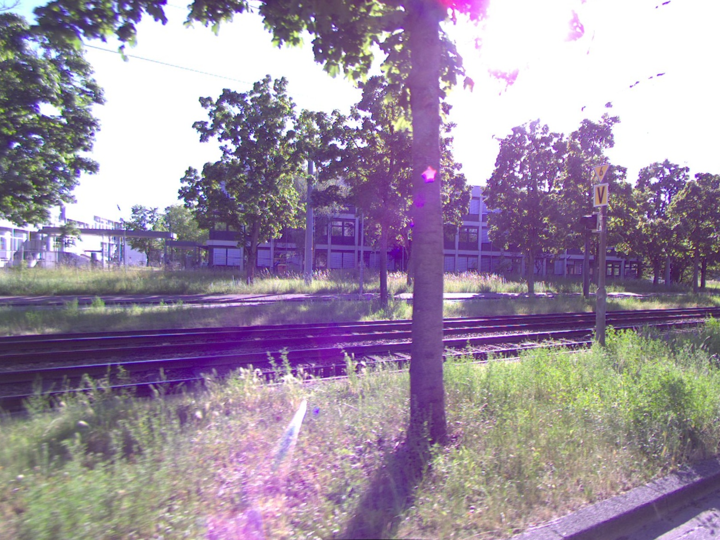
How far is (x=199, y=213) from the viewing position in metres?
27.0

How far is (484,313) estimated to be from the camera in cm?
1611

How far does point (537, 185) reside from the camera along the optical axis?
132 feet

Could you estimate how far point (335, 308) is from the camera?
14799 mm

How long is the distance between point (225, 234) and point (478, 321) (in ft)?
150

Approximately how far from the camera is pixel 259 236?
27.7 m

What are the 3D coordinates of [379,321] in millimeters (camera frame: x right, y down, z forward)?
(582, 1471, 12997)

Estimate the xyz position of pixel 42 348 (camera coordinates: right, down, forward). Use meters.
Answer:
(-5.57, 1.33, 8.07)

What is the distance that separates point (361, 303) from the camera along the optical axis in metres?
15.3

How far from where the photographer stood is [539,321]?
46.6 feet

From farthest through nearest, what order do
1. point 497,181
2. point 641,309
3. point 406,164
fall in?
point 497,181, point 641,309, point 406,164

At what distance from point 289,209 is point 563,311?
1594cm

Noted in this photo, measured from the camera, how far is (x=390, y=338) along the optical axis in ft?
34.0

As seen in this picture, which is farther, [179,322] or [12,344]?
[179,322]

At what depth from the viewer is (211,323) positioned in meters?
11.7

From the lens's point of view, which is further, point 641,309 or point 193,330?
point 641,309

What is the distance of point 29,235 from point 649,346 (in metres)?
65.4

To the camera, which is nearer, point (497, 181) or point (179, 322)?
point (179, 322)

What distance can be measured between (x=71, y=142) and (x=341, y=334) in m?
7.76

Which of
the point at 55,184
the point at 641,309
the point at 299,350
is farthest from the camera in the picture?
the point at 55,184

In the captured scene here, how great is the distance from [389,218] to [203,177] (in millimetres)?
15559

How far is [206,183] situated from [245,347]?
64.4 feet

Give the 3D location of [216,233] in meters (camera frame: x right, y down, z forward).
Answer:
(-17.39, -4.25, 54.84)
